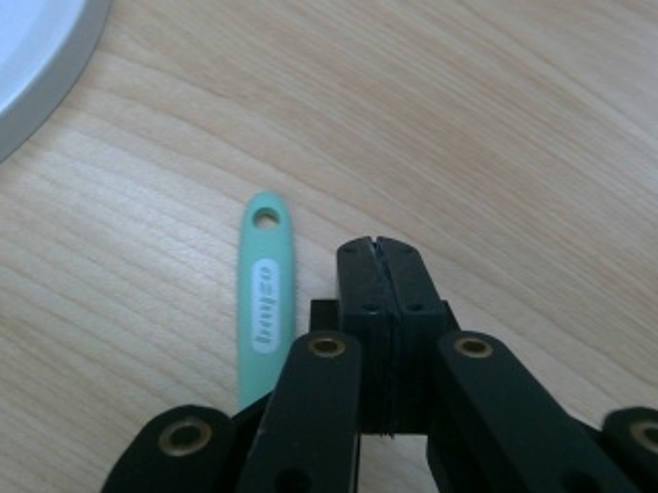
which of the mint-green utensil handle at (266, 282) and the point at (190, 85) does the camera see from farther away point at (190, 85)
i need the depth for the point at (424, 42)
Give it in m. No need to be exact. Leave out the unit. 0.16
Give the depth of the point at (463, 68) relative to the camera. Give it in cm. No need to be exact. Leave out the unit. 16
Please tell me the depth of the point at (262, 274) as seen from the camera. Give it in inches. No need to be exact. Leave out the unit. 5
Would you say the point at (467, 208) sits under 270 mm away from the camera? Yes.
